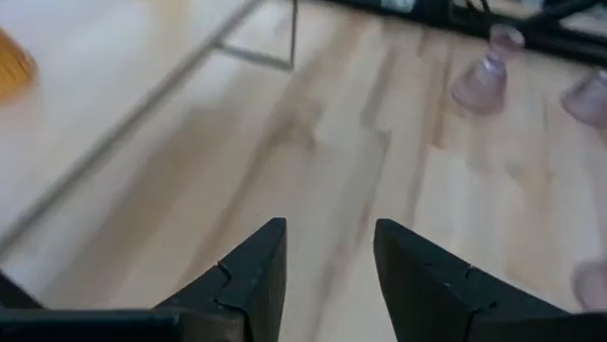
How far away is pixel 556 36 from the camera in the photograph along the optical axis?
59.3 centimetres

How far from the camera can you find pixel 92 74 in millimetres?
255

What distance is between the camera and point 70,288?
0.306 metres

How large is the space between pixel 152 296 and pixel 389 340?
19.6 centimetres

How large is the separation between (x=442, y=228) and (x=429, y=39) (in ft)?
1.176

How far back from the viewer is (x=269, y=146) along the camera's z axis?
425 millimetres

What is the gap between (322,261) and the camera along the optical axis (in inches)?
13.32

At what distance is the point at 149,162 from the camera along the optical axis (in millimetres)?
397

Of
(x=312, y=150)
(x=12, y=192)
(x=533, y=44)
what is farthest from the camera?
(x=533, y=44)

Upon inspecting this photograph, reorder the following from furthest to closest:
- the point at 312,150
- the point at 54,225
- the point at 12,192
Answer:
the point at 312,150, the point at 54,225, the point at 12,192

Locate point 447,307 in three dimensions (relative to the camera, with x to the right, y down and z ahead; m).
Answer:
(0.025, 0.024, 0.066)

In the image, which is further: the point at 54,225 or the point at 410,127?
the point at 410,127

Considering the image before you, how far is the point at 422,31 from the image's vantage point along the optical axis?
2.013 ft

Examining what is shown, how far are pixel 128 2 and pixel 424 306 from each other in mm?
350

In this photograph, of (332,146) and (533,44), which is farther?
(533,44)

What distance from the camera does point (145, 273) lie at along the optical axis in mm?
319

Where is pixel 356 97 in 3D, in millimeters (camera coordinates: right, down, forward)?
(69, -96, 491)

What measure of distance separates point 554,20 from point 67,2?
0.631 metres

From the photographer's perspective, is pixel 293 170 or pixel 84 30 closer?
pixel 84 30

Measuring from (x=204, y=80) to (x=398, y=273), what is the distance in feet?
1.494

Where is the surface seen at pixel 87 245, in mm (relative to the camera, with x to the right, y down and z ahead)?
(-194, 67, 331)

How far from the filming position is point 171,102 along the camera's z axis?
0.461 meters

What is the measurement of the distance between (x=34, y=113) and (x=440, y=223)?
13.70 inches
